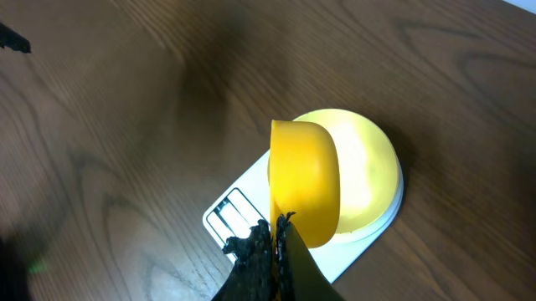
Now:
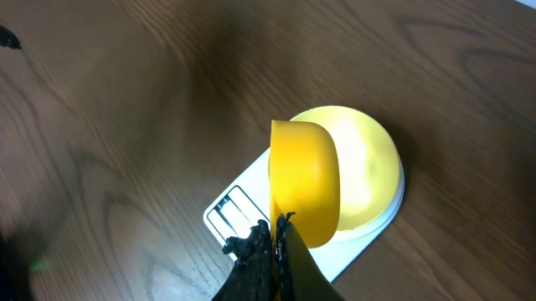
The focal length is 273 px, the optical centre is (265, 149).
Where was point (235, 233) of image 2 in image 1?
[235, 235]
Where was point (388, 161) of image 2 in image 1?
[387, 164]
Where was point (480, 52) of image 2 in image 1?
[478, 55]
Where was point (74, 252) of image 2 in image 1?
[73, 255]
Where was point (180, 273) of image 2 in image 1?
[179, 276]
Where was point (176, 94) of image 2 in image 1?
[176, 96]
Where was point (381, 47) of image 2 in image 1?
[380, 50]
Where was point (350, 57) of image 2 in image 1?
[349, 60]
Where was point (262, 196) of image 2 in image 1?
[261, 198]
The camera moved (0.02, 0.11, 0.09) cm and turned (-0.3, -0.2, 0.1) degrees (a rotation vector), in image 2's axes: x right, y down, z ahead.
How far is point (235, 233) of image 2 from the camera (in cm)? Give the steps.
Match in image 1: (235, 235)
Lens distortion: small
With the camera's turn undone = (235, 235) rotated by (0.3, 0.2, -0.1) degrees = (236, 233)
Disparity in x = 236 − 235 = 1 px, too small to triangulate
Estimated depth ≈ 31.4 cm
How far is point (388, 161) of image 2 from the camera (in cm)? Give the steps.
Match in image 1: (387, 164)
Lens distortion: small
With the camera's turn undone = (387, 164) rotated by (0.3, 0.2, -0.1) degrees = (388, 162)
Disparity in y = 162 − 161 = 1 px, too small to triangulate
Estimated depth ≈ 24.8 cm
